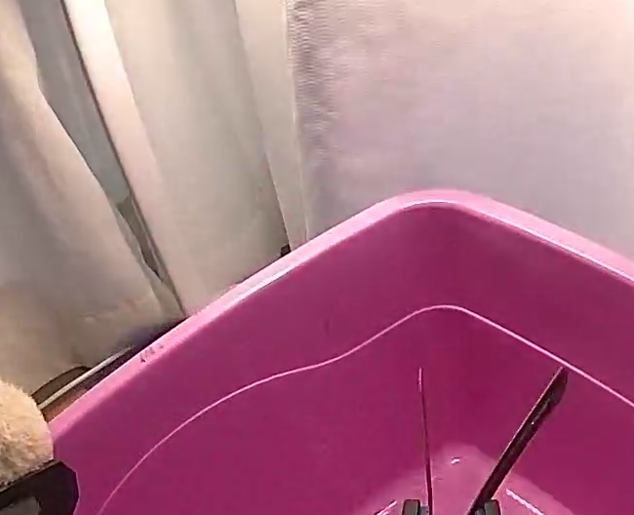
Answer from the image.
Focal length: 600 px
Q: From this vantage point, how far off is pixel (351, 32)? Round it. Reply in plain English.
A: The camera is separated from pixel (351, 32) by 0.27 metres.
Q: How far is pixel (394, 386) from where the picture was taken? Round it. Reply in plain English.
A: From where the picture was taken, pixel (394, 386) is about 0.34 metres away.
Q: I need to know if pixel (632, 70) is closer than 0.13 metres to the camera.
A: No
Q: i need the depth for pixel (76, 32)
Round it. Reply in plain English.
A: From the lens, pixel (76, 32) is about 0.36 metres away.
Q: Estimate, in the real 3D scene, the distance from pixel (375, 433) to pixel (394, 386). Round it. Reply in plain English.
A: Pixel (375, 433) and pixel (394, 386) are 0.03 metres apart.
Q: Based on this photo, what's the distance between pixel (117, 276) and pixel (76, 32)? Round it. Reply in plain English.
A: Between pixel (117, 276) and pixel (76, 32), the distance is 0.21 metres.
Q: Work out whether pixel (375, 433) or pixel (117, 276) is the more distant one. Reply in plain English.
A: When pixel (375, 433) and pixel (117, 276) are compared by camera distance, the farther is pixel (117, 276).
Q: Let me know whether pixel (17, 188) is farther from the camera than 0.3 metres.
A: Yes
